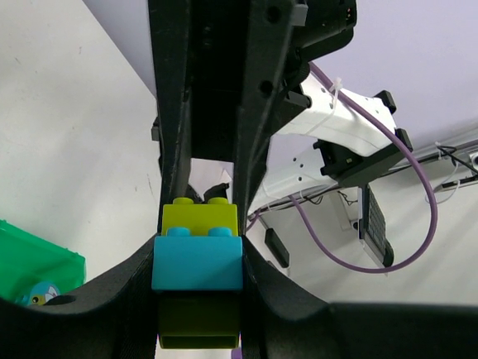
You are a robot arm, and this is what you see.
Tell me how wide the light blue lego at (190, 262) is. Around 1.9cm
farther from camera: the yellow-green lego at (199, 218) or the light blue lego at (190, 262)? The yellow-green lego
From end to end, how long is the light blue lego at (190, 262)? Around 3.1cm
